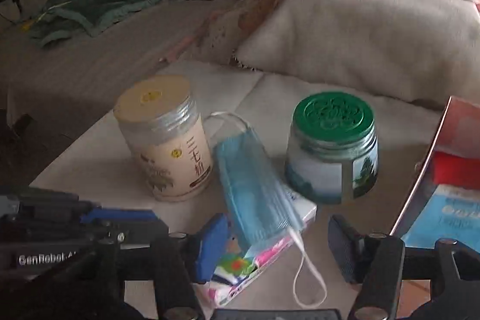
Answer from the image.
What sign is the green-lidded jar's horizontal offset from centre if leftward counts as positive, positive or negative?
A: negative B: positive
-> A
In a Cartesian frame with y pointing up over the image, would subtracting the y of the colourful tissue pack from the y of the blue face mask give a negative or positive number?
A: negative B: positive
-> B
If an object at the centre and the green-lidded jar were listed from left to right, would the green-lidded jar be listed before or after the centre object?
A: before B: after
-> B
